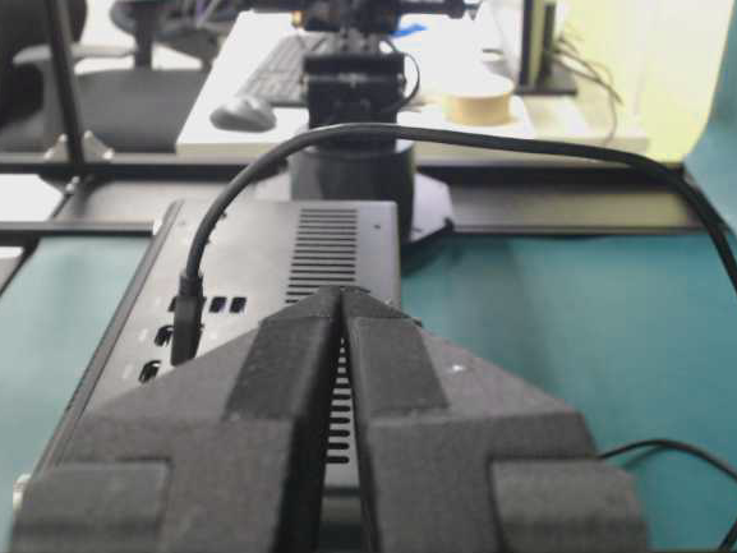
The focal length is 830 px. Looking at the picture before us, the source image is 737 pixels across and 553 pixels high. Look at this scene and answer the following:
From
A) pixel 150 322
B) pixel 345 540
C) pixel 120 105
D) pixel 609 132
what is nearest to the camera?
pixel 345 540

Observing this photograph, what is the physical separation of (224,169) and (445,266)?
0.34m

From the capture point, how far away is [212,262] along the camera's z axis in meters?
0.35

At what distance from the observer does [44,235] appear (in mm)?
813

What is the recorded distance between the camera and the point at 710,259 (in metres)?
0.78

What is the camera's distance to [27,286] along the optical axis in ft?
2.24

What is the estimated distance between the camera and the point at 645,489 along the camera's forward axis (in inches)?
19.94

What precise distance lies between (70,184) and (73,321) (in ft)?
1.08

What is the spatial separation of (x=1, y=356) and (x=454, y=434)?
23.02 inches

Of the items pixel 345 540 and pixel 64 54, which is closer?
pixel 345 540

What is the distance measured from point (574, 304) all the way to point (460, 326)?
106mm

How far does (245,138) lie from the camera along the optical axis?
1102mm

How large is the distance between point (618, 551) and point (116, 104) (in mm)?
1941

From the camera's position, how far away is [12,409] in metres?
0.55

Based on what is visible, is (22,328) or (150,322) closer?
(150,322)

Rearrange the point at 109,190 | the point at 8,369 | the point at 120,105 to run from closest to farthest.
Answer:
the point at 8,369, the point at 109,190, the point at 120,105

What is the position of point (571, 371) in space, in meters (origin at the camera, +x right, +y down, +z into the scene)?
(0.149, 0.069, 0.610)

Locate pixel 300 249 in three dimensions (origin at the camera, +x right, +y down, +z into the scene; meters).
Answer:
(-0.030, -0.012, 0.362)

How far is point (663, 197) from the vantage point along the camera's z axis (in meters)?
0.90

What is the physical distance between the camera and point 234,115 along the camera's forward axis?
1128 millimetres

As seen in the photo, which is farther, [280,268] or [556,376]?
[556,376]

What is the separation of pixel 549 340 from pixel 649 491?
0.16 metres

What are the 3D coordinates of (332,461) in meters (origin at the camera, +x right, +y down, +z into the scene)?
(-0.011, 0.058, 0.260)
